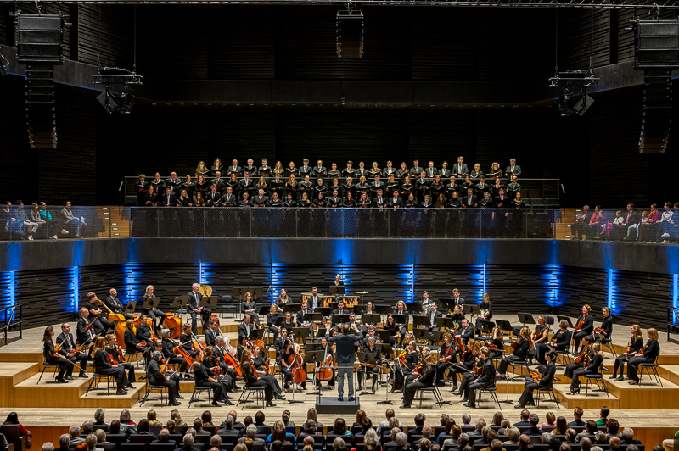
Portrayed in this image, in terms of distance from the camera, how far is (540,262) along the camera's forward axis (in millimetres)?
22188

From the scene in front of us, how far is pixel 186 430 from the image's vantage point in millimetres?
11312

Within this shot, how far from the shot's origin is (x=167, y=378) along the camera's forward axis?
14477mm

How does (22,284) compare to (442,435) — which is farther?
(22,284)

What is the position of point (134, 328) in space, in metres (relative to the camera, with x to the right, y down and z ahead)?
(-5.14, 2.58, 16.72)

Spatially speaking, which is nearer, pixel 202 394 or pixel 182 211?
pixel 202 394

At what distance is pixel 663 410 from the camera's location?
14.3 meters

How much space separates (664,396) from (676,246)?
5.44 meters

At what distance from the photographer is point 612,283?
20734 mm

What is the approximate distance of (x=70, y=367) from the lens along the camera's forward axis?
15.0 m

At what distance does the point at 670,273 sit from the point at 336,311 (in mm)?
9269

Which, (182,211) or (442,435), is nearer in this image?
(442,435)

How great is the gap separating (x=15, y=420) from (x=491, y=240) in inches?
599

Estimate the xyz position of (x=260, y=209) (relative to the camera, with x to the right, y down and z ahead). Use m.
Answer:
(-2.59, -0.51, 21.78)

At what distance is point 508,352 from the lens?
17953 mm

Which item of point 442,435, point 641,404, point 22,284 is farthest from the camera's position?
point 22,284

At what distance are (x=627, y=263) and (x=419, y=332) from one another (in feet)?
25.2

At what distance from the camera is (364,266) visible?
22.4 meters

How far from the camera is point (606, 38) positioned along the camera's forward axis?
2288 centimetres

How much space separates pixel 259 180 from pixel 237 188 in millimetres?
797

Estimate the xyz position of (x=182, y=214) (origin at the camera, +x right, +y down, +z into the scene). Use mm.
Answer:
(-5173, -349, 21922)

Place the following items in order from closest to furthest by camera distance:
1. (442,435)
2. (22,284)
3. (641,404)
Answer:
(442,435) → (641,404) → (22,284)

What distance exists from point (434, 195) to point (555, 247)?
4360 mm
